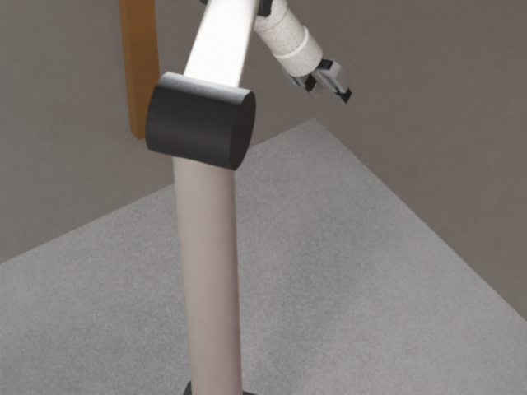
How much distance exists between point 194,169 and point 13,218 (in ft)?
6.419

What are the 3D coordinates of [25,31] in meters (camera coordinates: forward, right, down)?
(3.757, -0.639, -0.446)

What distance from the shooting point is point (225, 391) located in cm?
167.4

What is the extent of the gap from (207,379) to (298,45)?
19.19 inches

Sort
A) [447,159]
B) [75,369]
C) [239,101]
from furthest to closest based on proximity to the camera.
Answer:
[447,159] > [75,369] > [239,101]

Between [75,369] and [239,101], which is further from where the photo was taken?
[75,369]

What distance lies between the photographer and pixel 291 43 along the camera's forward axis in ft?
6.122

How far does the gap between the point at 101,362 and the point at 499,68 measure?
6.218 feet

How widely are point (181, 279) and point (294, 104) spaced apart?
4.732 feet

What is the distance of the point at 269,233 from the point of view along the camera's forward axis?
7.354ft

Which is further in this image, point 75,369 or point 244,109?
point 75,369

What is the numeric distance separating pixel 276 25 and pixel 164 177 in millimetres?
1563

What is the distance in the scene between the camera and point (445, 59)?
12.057ft

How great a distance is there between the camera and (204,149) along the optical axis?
1.350m

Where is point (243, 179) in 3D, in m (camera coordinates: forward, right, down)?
(2.326, -0.034, -0.030)

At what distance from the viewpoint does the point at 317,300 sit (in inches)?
84.38

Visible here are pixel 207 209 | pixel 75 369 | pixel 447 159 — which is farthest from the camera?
pixel 447 159

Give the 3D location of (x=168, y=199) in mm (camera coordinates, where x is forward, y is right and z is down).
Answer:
(2294, -156, 3)

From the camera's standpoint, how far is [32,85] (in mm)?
3603

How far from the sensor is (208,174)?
1.396m

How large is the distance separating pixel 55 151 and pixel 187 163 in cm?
209.2

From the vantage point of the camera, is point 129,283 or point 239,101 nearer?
point 239,101

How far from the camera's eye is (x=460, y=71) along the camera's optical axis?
11.950 feet
